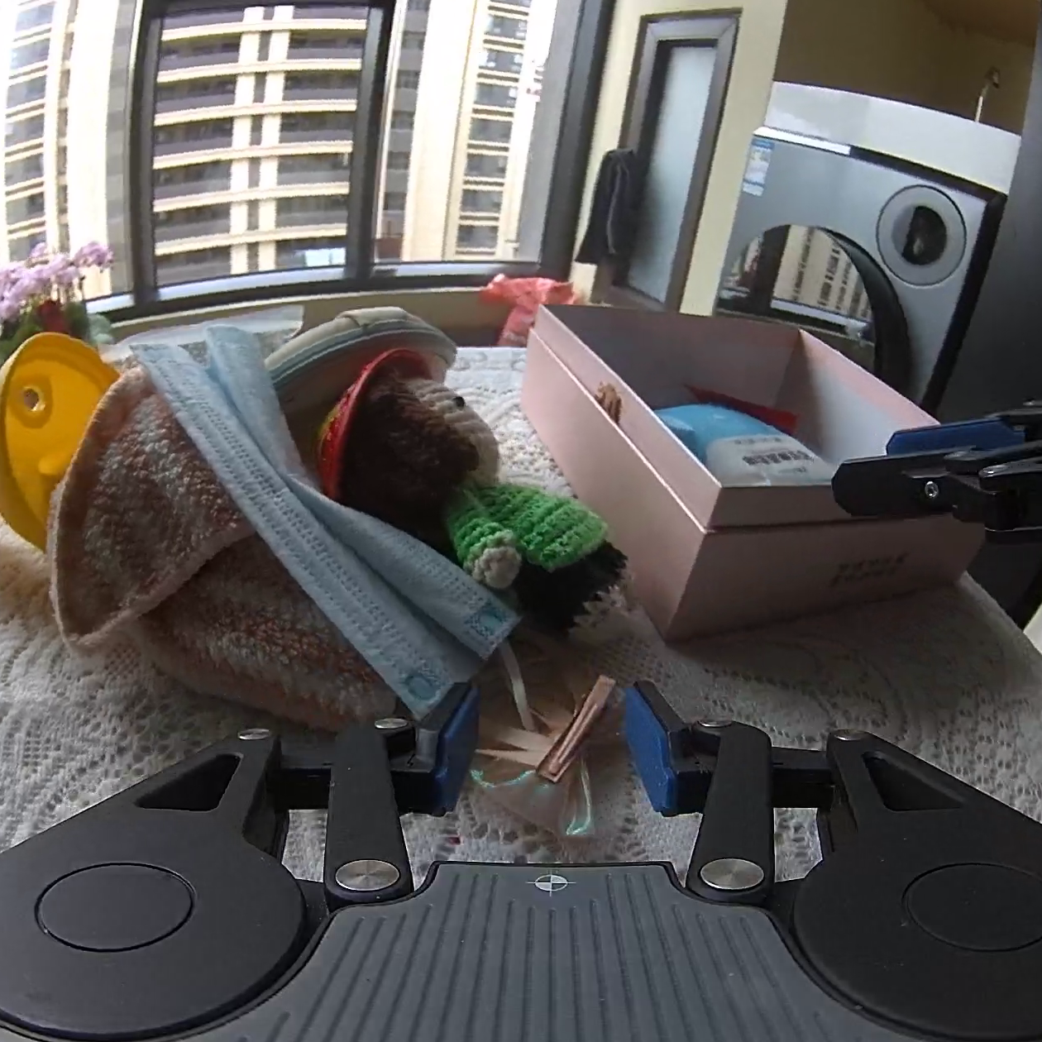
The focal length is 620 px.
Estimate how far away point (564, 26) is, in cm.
151.4
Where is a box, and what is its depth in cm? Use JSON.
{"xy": [719, 557], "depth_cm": 20.6}
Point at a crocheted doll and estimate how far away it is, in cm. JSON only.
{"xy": [411, 456], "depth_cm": 19.5}
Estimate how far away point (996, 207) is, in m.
0.701
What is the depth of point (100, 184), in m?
1.212
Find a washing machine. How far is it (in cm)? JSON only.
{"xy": [870, 207], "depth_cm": 91.3}
